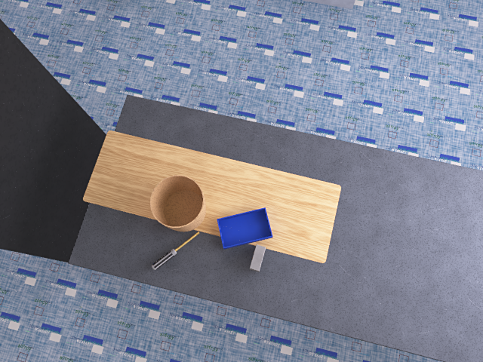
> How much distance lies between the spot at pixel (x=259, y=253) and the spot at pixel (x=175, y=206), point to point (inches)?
10
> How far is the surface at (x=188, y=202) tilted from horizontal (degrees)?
0
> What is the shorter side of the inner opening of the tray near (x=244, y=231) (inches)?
3
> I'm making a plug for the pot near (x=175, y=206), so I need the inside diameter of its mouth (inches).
5
